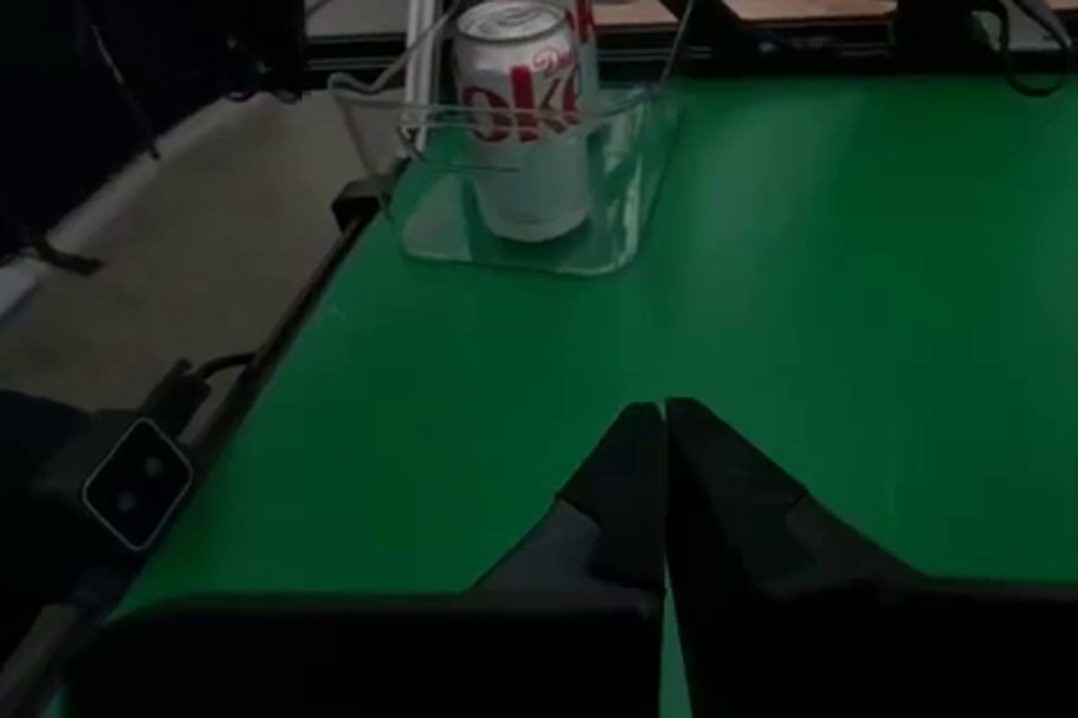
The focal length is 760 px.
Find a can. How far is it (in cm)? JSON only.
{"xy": [512, 42], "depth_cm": 36.5}
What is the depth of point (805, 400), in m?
0.337
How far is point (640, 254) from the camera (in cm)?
43.0
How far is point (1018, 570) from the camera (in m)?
0.267
